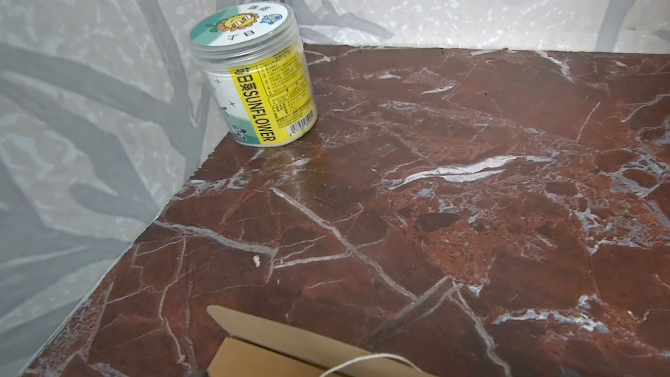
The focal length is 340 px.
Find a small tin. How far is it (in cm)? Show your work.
Position in the image: (247, 46)
Opposite edges: (211, 88), (306, 62)
Apparent span = √((306 - 211)² + (88 - 62)²) = 98 px
True span ≈ 7.5 cm
Distance = focal length × true span / apparent span = 340 × 7.5 / 98 = 26.0 cm
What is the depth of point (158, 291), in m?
0.213
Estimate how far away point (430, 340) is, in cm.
17.7
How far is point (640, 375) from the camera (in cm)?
15.7
